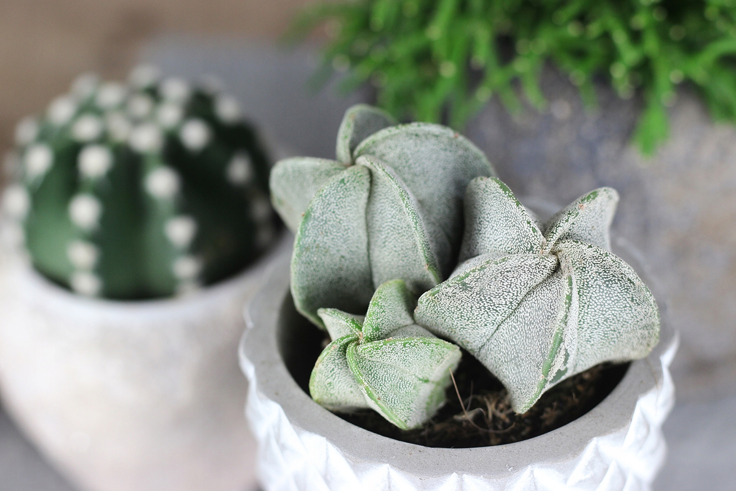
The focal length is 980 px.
The span of the pot rim near (421, 455) along its longest direction is 3.2 inches.
